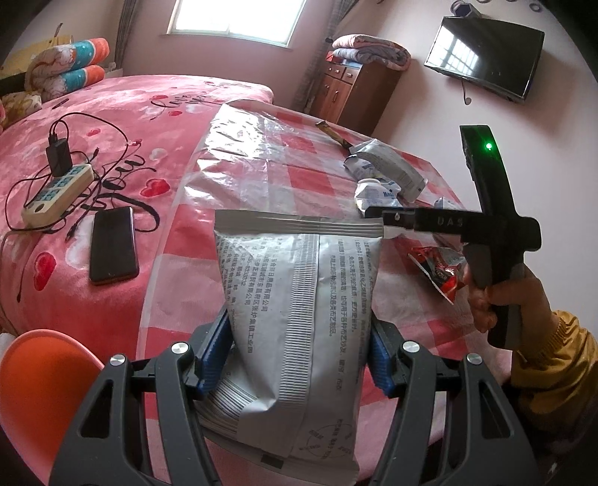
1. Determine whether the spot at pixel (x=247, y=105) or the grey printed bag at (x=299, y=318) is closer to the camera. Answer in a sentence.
For the spot at pixel (x=247, y=105) versus the grey printed bag at (x=299, y=318), closer to the camera is the grey printed bag at (x=299, y=318).
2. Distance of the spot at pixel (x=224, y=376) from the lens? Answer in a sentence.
The spot at pixel (x=224, y=376) appears at a camera distance of 3.2 inches.
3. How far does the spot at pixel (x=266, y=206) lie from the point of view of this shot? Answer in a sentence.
From the lens, the spot at pixel (x=266, y=206) is about 8.6 inches away.
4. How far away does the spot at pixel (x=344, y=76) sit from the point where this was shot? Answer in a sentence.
The spot at pixel (x=344, y=76) has a depth from the camera of 56.5 inches.
